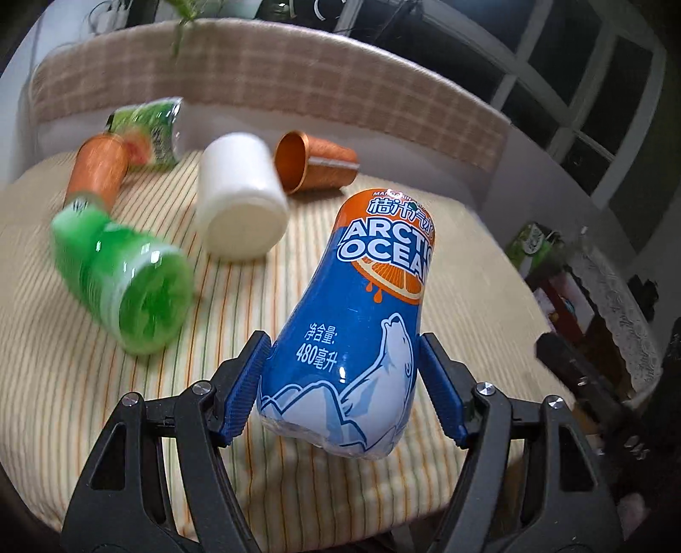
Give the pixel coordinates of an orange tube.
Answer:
(100, 170)

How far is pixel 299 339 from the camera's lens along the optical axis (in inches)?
3.63

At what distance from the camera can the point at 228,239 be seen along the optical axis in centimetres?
17.0

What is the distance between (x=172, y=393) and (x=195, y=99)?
14.33 inches

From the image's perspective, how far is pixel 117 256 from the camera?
3.61 inches

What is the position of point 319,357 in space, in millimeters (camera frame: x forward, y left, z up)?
(84, 8, -30)

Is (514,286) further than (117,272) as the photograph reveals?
Yes

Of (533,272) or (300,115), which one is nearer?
(300,115)

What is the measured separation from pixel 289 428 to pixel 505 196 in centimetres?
64.7

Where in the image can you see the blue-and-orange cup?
[358,328]

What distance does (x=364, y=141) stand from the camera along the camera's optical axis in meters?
0.38

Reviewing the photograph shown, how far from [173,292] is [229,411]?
0.288 ft

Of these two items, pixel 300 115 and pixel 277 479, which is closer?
pixel 277 479

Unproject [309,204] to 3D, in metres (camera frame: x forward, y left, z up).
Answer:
(0.279, 0.036, 0.071)

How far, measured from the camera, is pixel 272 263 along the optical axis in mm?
206

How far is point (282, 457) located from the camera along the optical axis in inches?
4.47

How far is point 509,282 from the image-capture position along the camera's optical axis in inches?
12.35

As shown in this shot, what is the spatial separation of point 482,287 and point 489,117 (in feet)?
1.06

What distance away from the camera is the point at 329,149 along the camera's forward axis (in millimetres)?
261
